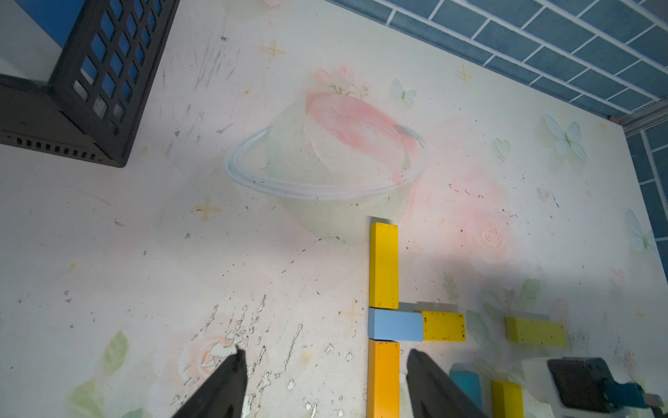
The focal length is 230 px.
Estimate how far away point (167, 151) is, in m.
0.239
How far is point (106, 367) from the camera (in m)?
0.189
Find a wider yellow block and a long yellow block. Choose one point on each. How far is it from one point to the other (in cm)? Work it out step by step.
Wider yellow block: pixel (506, 392), depth ≈ 27.3 cm
Long yellow block: pixel (383, 263), depth ≈ 26.5 cm
Offset in the image plane ≈ 20.4 cm
Depth offset = 27.3 - 26.5 = 0.8 cm
Total distance = sqrt(offset in the image plane^2 + depth offset^2) = sqrt(20.4^2 + 0.8^2) = 20.4 cm
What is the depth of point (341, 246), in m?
0.270
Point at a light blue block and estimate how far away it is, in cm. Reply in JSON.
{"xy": [393, 325], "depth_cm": 25.1}
